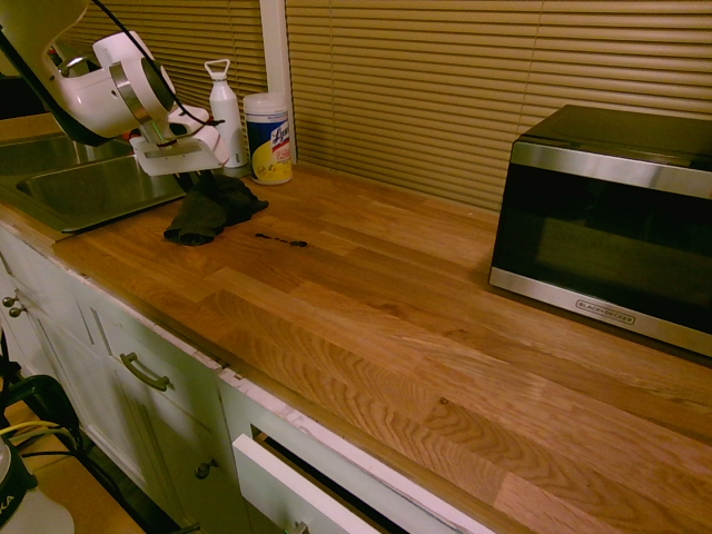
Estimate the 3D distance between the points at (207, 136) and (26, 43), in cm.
30.7
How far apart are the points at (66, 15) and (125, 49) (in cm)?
20.6
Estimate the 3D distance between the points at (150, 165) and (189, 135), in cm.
15.5
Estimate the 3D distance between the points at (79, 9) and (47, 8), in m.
0.03
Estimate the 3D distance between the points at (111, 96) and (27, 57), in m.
0.13
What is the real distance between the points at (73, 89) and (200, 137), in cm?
19.9
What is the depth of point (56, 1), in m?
0.48
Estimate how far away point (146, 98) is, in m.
0.67
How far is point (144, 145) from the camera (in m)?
0.85
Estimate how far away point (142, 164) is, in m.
0.89
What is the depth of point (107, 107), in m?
0.66
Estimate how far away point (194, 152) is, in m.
0.83
